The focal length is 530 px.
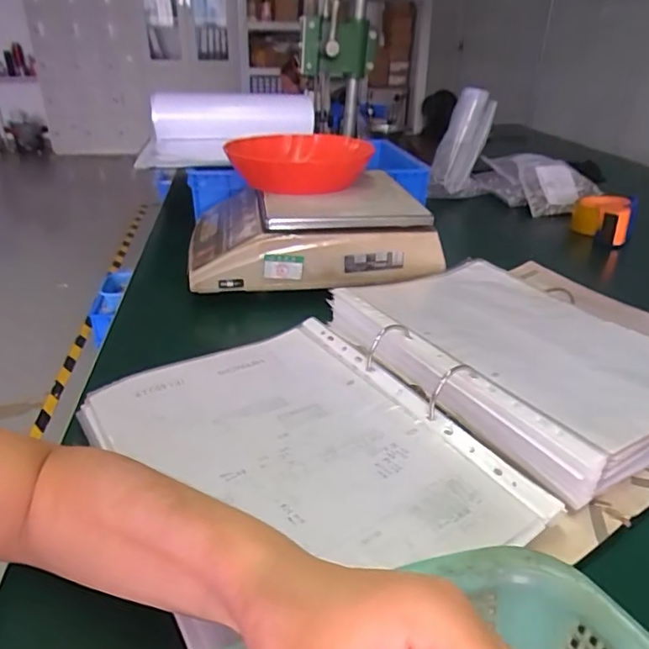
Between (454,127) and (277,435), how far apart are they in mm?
853

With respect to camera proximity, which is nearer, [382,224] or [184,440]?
[184,440]

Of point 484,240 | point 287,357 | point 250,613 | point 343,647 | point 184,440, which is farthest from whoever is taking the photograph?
point 484,240

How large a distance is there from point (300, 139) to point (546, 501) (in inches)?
24.53

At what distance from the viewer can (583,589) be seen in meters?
0.25

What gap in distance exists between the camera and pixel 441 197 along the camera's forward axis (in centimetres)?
105.7

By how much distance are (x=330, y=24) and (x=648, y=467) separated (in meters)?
0.99

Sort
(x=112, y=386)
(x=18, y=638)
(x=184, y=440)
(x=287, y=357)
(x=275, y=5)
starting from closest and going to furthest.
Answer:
(x=18, y=638) < (x=184, y=440) < (x=112, y=386) < (x=287, y=357) < (x=275, y=5)

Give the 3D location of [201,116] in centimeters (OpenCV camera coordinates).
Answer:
(-21.4, -36.1, 91.4)

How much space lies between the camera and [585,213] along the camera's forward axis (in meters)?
0.89

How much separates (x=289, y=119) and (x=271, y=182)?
1.078 feet

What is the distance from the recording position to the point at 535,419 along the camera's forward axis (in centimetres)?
39.2

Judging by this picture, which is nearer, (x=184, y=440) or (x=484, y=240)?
(x=184, y=440)

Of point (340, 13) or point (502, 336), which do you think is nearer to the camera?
point (502, 336)

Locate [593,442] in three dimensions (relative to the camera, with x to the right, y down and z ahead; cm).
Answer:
(18.9, 8.3, 36.9)

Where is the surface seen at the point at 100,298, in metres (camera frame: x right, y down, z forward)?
(-0.680, -0.078, 1.597)

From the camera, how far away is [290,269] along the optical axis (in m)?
0.62

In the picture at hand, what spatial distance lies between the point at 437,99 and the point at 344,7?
1.498 ft

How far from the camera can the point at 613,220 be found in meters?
0.84

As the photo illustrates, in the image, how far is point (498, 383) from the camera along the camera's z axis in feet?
1.41

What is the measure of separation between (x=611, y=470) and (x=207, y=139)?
0.79 metres

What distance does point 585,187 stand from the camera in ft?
3.38

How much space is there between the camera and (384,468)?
1.265 feet
